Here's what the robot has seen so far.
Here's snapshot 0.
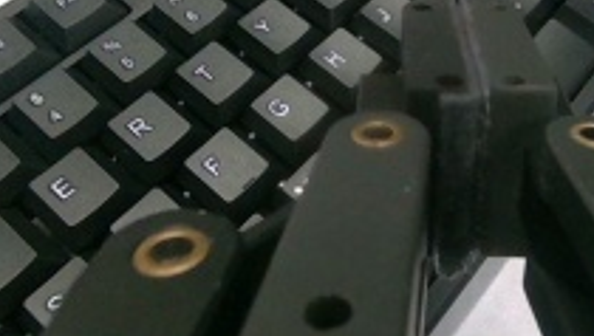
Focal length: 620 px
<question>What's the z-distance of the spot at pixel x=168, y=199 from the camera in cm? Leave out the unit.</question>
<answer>13.3</answer>
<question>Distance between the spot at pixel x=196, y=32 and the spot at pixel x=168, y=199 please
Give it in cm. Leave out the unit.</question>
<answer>4.2</answer>
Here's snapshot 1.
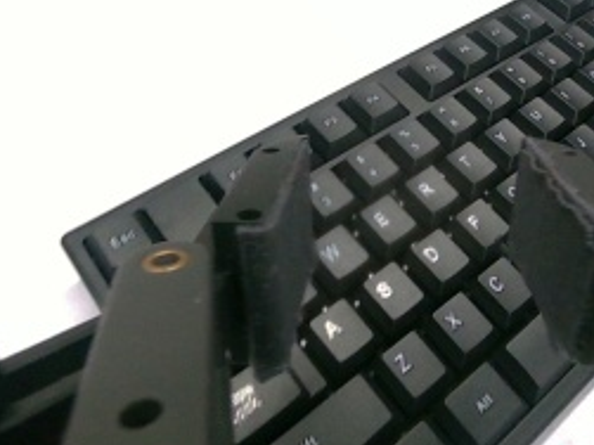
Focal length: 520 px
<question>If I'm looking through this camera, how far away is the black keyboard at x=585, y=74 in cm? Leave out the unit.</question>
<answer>18.8</answer>
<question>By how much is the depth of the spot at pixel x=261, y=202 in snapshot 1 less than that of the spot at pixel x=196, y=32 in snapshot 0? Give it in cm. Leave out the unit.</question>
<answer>6.2</answer>
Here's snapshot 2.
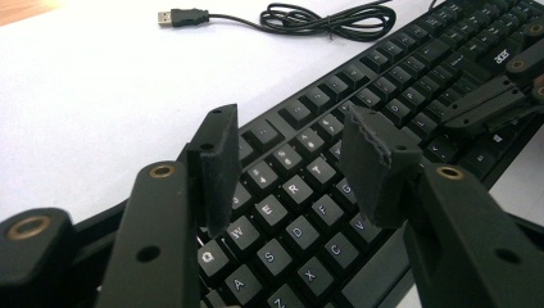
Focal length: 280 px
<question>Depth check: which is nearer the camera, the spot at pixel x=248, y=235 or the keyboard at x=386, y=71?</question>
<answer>spot at pixel x=248, y=235</answer>
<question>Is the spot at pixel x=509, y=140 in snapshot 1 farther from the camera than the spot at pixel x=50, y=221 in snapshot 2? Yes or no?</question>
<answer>Yes.</answer>
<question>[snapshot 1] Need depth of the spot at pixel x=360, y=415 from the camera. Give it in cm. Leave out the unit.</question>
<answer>12.7</answer>
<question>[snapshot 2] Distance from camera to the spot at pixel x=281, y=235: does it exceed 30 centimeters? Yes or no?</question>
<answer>No.</answer>
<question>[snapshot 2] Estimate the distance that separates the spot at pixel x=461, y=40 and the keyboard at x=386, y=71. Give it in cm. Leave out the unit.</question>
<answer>8.2</answer>
